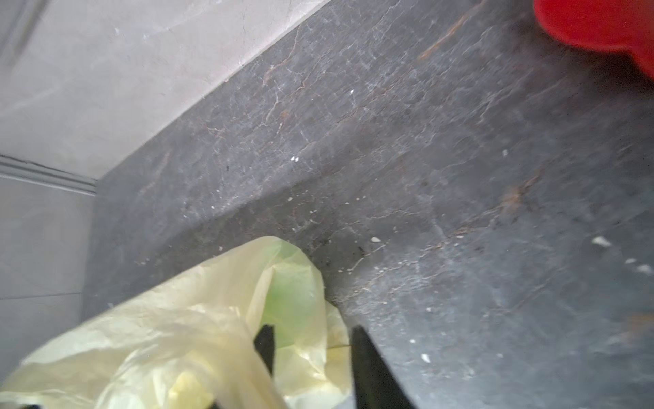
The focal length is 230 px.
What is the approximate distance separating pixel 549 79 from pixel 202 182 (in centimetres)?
45.6

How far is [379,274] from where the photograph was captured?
0.768ft

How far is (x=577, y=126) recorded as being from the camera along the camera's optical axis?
0.605 ft

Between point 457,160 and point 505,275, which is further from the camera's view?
point 457,160

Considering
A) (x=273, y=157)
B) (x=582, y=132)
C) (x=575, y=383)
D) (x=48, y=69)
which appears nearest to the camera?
(x=575, y=383)

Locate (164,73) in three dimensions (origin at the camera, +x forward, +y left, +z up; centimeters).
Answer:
(43.4, 28.1, 23.2)

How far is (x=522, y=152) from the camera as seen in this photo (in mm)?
198

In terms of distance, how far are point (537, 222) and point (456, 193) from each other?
6.0 cm

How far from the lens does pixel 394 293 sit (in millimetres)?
224

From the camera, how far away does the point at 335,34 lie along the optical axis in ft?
1.070

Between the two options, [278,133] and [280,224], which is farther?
[278,133]

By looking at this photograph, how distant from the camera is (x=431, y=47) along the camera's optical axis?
0.255 m

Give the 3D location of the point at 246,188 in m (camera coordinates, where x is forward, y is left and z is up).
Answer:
(0.351, 0.102, 0.024)

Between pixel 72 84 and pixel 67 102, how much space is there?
0.053 metres

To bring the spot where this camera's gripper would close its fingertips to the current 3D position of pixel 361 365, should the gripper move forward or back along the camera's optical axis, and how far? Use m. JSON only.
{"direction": "back", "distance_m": 0.021}

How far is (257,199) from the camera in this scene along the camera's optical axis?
33.5 cm

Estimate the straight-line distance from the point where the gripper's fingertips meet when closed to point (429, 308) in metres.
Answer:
0.160

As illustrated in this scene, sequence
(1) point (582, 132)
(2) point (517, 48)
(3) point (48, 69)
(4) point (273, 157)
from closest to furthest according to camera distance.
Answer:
(1) point (582, 132), (2) point (517, 48), (4) point (273, 157), (3) point (48, 69)

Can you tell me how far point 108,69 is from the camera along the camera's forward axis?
1.340ft

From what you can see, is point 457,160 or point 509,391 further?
point 457,160

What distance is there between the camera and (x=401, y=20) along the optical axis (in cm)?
28.0

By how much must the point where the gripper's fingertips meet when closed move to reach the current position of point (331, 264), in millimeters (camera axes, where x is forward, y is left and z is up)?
(167, -22, -13)

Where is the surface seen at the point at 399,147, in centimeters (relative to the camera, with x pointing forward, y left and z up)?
(25.0, -9.5, 5.9)

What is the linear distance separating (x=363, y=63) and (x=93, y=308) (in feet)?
2.323

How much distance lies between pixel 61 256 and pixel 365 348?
0.860m

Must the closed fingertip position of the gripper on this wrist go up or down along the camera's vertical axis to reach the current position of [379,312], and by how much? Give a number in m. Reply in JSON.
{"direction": "down", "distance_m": 0.050}

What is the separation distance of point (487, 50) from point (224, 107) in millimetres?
385
